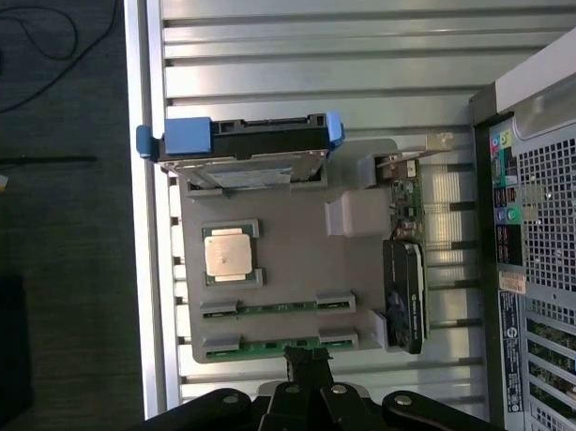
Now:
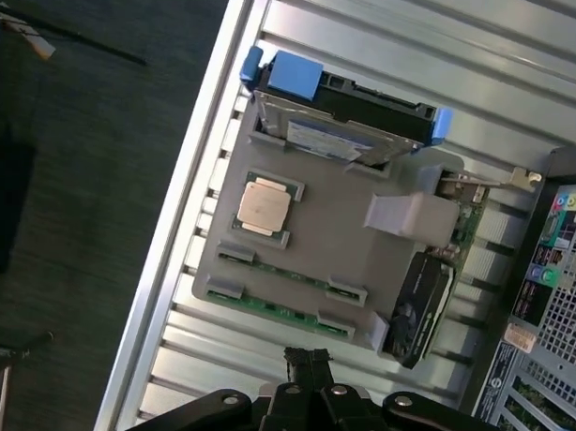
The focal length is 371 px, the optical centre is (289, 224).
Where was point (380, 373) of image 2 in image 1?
[401, 366]
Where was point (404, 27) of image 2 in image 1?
[292, 45]
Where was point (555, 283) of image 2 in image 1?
[520, 219]
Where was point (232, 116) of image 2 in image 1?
[169, 184]
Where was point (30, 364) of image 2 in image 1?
out of view
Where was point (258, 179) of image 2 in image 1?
[213, 231]
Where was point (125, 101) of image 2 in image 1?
[88, 200]
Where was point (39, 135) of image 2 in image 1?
[21, 262]
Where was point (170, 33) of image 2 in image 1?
[107, 123]
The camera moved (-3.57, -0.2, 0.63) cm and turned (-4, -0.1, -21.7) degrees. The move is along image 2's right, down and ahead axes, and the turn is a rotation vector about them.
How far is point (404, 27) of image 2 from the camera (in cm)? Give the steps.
In image 1: (292, 45)
Lens distortion: small
Corrected for the turn = (292, 45) rotated by (4, 0.1, 21.7) degrees = (366, 27)
Disparity in x = 366 - 404 = -38 px
Pixels from centre = 366 - 289 = 77 px
Depth = (focal length * move right - pixels from centre * move ahead) / disparity = (371 * (-3.57) - 77 * 0.63) / (-38) = (-1324.47 - 48.51) / (-38) = -1372.98 / (-38) = 36.1 cm
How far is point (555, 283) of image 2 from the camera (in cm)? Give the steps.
In image 1: (520, 219)
Lens distortion: small
Corrected for the turn = (520, 219) rotated by (4, 0.1, 21.7) degrees = (510, 279)
Disparity in x = 510 - 555 = -45 px
Pixels from centre = 510 - 289 = 221 px
Depth = (focal length * move right - pixels from centre * move ahead) / disparity = (371 * (-3.57) - 221 * 0.63) / (-45) = (-1324.47 - 139.23) / (-45) = -1463.7 / (-45) = 32.5 cm
